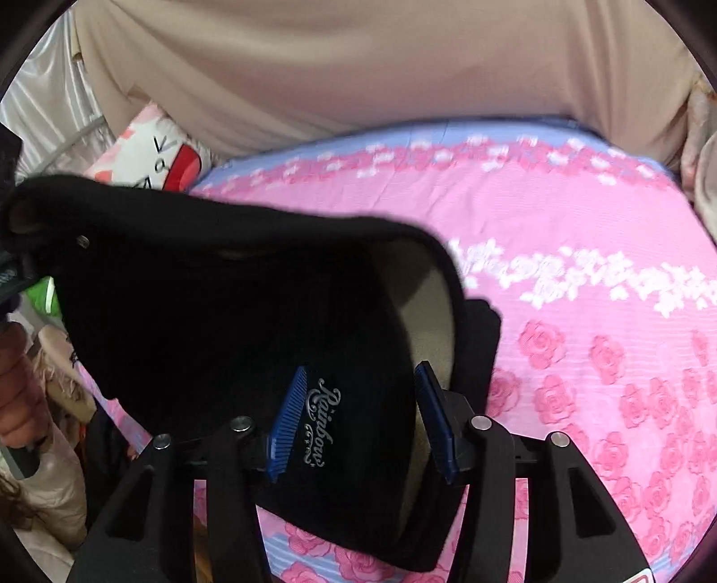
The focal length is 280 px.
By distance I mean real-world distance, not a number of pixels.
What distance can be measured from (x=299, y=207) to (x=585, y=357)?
377 millimetres

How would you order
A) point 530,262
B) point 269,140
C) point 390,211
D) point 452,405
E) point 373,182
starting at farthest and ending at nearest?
point 269,140, point 373,182, point 390,211, point 530,262, point 452,405

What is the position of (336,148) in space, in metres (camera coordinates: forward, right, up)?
(0.514, -0.048, 0.317)

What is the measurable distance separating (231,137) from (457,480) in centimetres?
82.1

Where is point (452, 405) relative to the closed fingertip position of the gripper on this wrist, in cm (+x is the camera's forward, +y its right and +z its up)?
(-4.4, 3.0, 0.1)

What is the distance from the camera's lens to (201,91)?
44.9cm

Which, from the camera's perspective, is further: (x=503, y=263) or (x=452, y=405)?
(x=503, y=263)

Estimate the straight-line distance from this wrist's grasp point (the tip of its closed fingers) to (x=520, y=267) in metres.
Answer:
0.175

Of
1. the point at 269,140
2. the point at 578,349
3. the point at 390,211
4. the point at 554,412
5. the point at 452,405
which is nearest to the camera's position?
the point at 452,405

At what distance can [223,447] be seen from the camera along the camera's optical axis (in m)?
0.063

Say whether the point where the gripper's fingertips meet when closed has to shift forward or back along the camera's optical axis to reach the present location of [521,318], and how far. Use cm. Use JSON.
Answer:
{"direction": "forward", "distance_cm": 4.9}

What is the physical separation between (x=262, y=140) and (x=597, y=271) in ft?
2.404

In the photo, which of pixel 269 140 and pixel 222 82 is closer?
pixel 222 82

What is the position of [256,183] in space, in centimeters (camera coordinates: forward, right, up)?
(51.8, -21.6, 24.6)

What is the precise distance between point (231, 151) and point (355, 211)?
0.596 m

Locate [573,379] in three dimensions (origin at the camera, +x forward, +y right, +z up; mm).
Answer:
(136, 140, -51)

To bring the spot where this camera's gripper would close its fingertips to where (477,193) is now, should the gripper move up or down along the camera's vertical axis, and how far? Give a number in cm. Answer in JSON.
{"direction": "up", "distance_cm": 16.3}

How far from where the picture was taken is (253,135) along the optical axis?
581 millimetres

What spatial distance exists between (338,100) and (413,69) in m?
0.165

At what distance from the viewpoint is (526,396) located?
0.463ft

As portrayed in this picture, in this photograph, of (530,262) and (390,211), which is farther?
(390,211)

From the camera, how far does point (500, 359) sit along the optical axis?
0.163m

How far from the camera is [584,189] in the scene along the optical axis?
0.250 metres

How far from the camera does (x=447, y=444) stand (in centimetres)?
7.0

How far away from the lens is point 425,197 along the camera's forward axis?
30.6 centimetres

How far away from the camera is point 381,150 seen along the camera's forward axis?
1.455ft

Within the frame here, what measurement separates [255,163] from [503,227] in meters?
0.644
